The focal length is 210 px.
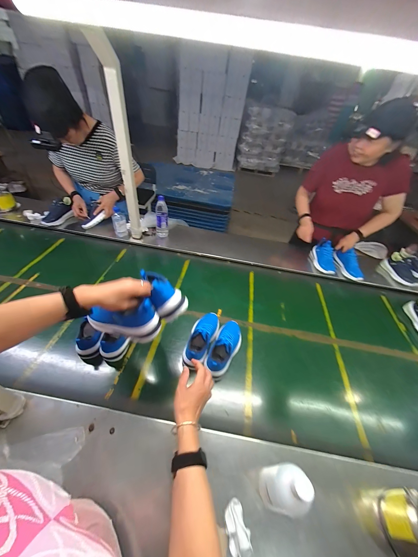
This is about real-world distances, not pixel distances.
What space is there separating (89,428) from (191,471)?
1.171ft

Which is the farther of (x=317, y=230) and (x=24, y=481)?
(x=317, y=230)

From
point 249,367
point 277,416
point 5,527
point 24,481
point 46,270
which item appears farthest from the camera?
point 46,270

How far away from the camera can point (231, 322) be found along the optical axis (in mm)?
830

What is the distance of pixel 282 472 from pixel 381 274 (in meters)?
1.268

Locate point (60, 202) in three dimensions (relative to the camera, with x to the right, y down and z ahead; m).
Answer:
(-0.861, -0.440, 1.200)

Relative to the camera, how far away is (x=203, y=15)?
11.23 inches

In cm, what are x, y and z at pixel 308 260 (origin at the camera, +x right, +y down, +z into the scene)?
(62.1, -11.5, 130.1)

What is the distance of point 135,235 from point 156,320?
81.2 cm

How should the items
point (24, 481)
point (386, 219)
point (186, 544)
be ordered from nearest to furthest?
point (24, 481) < point (186, 544) < point (386, 219)

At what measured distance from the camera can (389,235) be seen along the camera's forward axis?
6.285 ft

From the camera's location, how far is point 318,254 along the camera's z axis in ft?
3.935

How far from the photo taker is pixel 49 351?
72.7 cm

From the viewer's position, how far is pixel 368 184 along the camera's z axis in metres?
1.044

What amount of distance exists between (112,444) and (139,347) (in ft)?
0.957

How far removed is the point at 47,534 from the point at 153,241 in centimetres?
113.4

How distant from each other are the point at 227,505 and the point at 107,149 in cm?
135.6

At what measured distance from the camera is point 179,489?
34.8cm

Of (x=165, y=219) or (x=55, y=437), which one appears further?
(x=165, y=219)

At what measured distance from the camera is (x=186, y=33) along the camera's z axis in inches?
13.23

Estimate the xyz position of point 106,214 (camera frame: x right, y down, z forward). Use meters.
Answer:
(-0.582, -0.364, 1.183)

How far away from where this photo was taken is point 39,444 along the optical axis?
20.51 inches

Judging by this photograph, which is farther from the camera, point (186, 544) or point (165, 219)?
point (165, 219)
